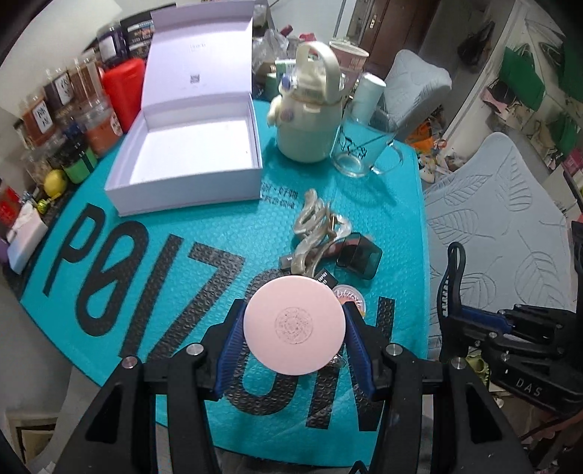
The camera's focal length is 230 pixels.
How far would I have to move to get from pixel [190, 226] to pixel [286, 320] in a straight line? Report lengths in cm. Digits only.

23.2

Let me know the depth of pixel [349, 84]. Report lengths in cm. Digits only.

41.3

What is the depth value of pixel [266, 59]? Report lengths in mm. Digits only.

458

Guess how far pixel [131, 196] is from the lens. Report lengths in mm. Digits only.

251

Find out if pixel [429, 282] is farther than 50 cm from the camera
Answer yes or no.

no

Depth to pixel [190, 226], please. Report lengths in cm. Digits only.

28.5

